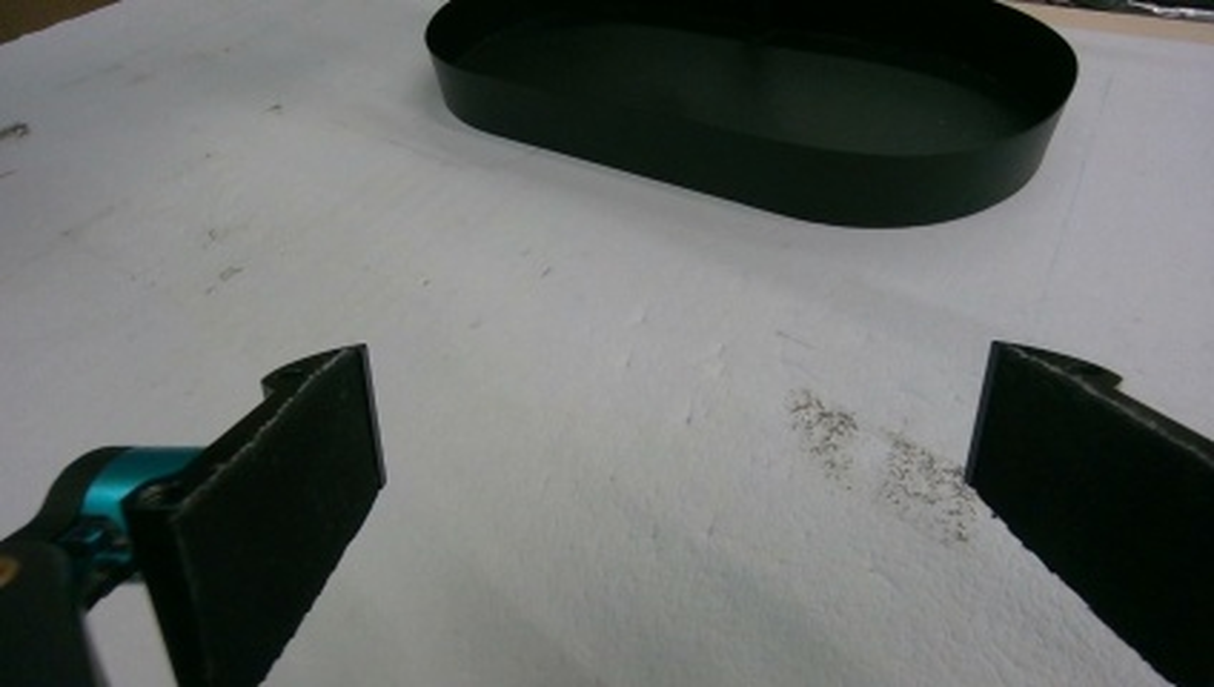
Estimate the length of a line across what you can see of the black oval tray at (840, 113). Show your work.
True size ≈ 25.4 cm
Edges: (456, 113), (1057, 113)
Size in the image = 1057 − 456 = 601 px
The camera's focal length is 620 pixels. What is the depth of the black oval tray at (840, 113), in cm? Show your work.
Depth = focal length × true size ÷ size in the image = 620 × 25.4 ÷ 601 = 26.2 cm
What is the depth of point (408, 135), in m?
0.301
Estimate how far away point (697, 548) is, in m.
0.148
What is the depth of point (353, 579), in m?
0.151
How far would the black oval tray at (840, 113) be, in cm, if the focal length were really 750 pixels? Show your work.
Depth = focal length × true size ÷ size in the image = 750 × 25.4 ÷ 601 = 31.7 cm
